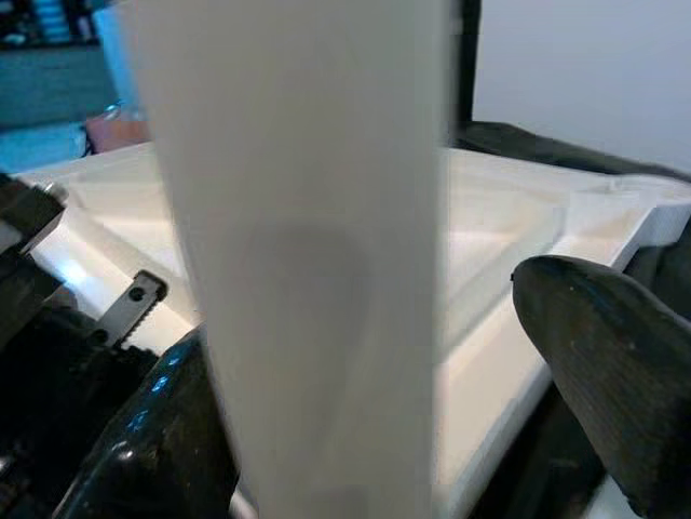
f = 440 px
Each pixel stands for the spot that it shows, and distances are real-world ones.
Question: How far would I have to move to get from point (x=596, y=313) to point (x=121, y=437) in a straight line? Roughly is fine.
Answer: 7 cm

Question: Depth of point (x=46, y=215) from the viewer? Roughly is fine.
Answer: 10 cm

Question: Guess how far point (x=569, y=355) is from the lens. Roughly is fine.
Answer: 7 cm

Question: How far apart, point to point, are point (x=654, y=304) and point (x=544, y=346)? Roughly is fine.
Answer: 2 cm

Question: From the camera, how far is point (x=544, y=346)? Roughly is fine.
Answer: 8 cm

